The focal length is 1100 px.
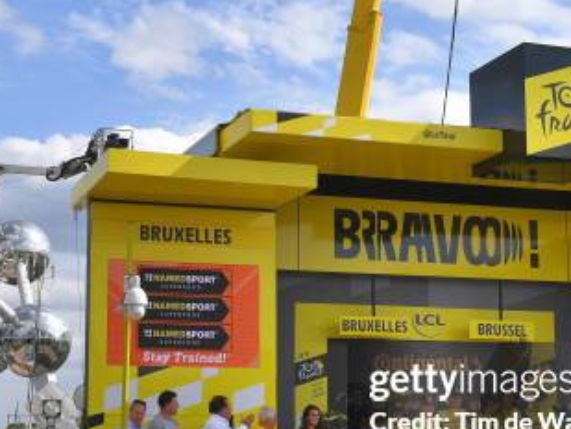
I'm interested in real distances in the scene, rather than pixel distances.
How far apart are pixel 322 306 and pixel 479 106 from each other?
9.88 feet

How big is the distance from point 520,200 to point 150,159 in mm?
5104

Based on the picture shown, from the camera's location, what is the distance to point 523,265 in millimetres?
13727

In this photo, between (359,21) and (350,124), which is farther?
(359,21)

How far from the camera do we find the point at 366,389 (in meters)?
11.6

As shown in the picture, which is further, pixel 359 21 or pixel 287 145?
pixel 359 21

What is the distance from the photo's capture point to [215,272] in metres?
11.9

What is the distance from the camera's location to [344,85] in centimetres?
1555

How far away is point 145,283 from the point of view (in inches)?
460

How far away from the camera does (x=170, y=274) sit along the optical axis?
11.8 meters

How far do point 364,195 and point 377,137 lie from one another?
1597 mm

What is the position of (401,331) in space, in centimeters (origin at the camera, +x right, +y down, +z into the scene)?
(138, 140, 1303)

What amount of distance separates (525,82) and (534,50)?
46 centimetres

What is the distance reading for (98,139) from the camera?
1266 centimetres

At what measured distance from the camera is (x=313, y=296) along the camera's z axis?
12831mm

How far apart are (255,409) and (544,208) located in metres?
4.72

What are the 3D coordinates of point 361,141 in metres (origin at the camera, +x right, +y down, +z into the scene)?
(0.80, -0.77, 11.71)

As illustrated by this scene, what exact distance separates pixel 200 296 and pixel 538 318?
4.53 metres

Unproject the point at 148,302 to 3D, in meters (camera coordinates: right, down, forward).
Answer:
(-1.46, 0.94, 11.66)

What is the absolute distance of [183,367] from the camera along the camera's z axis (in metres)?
11.7

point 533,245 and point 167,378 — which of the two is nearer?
point 167,378
